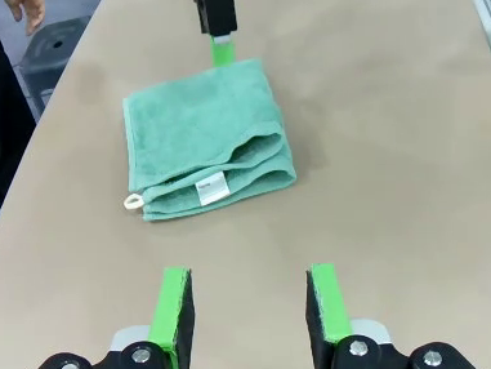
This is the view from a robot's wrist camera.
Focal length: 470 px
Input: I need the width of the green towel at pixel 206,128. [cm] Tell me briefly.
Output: Width-wise, the green towel at pixel 206,128 comes in at 17.0 cm.
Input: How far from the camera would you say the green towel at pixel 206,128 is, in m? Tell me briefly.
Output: The estimated depth of the green towel at pixel 206,128 from the camera is 0.513 m.
